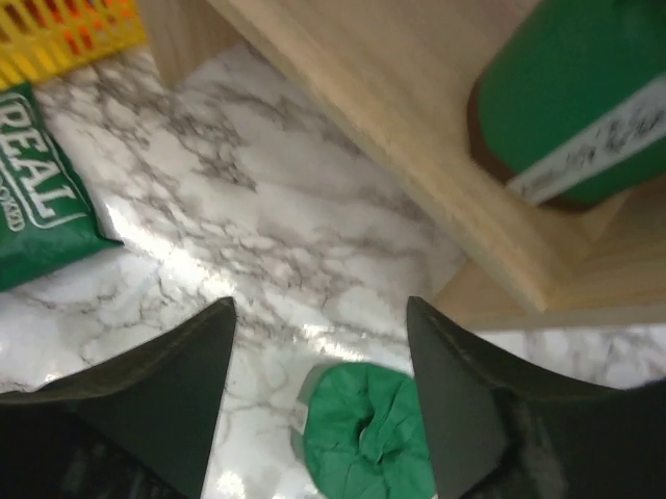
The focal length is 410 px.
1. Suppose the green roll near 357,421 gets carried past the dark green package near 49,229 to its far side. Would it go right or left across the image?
Left.
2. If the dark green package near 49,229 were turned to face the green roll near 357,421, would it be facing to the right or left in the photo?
Right.
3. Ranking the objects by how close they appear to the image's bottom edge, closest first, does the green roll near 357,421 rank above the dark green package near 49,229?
Yes.
